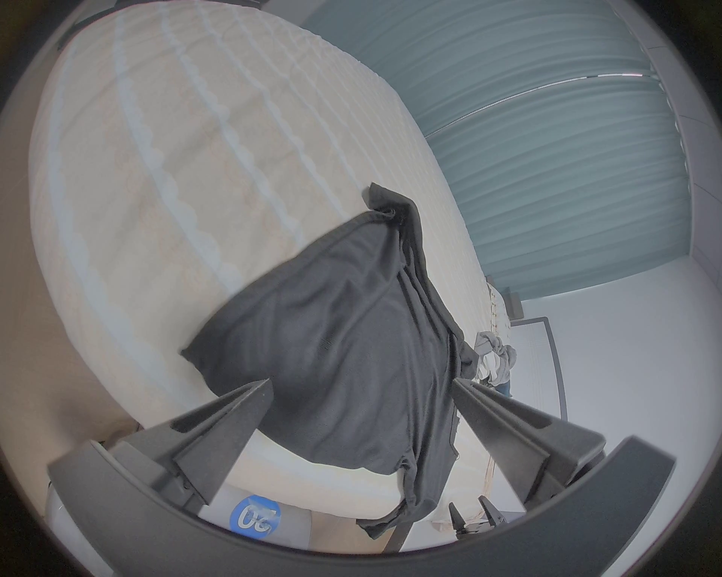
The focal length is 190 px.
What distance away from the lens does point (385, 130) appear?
42.7 centimetres

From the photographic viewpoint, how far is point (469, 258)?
92.8 centimetres

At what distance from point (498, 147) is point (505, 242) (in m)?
0.759

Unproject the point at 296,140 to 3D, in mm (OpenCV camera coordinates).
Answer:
(-76, -176, 192)

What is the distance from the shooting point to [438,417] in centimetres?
29.9

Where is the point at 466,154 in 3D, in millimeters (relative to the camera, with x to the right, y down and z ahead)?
(779, -984, 1146)

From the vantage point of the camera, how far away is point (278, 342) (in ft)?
0.444

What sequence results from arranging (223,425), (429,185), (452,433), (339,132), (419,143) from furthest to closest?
(419,143) > (429,185) > (452,433) > (339,132) > (223,425)

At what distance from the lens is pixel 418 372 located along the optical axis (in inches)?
10.83

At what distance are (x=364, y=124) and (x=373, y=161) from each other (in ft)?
0.393

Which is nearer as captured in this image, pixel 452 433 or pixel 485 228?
pixel 452 433

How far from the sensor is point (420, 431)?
0.821 ft

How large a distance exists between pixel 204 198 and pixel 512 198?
1.759 m

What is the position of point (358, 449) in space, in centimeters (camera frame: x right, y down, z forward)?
(-0.2, 16.6, 16.6)

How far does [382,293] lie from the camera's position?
238 mm

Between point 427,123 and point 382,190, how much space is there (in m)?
1.441

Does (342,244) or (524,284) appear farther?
(524,284)

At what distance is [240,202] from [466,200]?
1648 millimetres

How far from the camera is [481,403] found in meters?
0.064

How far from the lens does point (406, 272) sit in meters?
0.311

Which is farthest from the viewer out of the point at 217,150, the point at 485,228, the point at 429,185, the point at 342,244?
the point at 485,228

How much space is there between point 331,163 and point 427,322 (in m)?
0.296

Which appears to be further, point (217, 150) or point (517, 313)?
point (517, 313)
